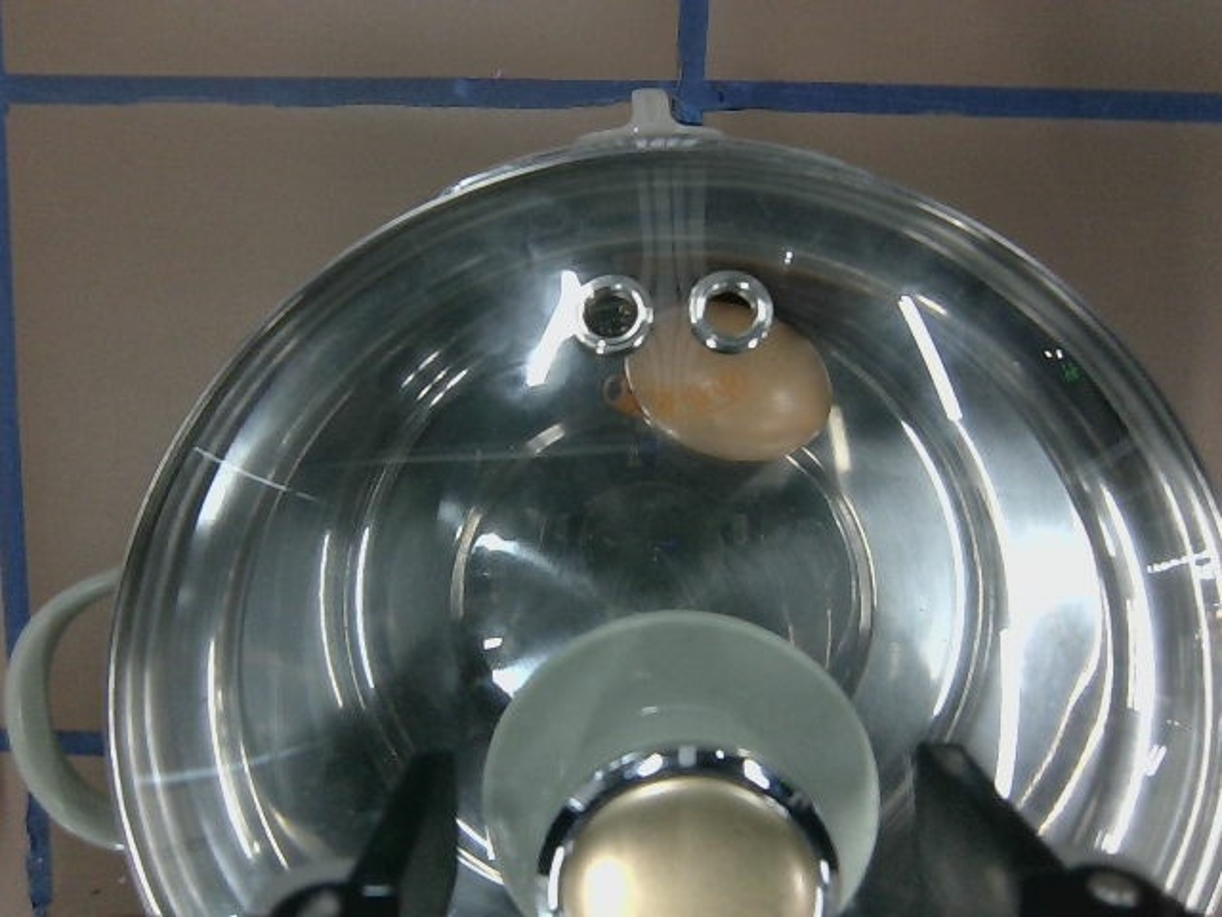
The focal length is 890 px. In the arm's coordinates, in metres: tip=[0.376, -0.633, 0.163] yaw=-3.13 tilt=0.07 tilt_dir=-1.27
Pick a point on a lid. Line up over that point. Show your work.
Lid: at (451, 469)
Spot straight below the gripper: (680, 778)
Gap right in the picture ~ -0.062 m
Gap up in the picture ~ 0.051 m
Picture right, in the arm's axes = (cos(yaw), sin(yaw)) = (cos(-3.13), sin(-3.13)) = (-1.000, -0.012)
Picture up, in the arm's axes = (-sin(yaw), cos(yaw)) = (0.012, -1.000)
Move = gap right * picture right + gap up * picture up = -0.062 * (-1.000, -0.012) + 0.051 * (0.012, -1.000) = (0.063, -0.050) m
Target = tip + move = (0.376, -0.633) + (0.063, -0.050) = (0.439, -0.683) m
Distance to move = sqrt(0.063**2 + (-0.050)**2) = 0.080 m
Lined up to begin with (within 0.02 m)? 0.080 >= 0.02, so no
